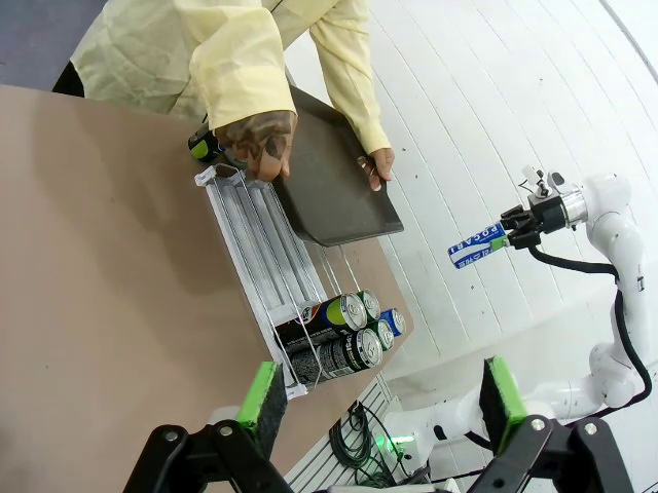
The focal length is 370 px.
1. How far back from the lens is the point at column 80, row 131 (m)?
0.395 metres
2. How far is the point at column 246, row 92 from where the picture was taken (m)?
0.365 metres
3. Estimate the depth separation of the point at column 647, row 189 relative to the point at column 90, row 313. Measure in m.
1.049 metres
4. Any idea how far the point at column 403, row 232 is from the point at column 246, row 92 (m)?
1.724 metres
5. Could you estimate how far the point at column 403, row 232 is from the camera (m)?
2.015 metres
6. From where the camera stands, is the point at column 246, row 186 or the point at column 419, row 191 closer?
the point at column 246, row 186
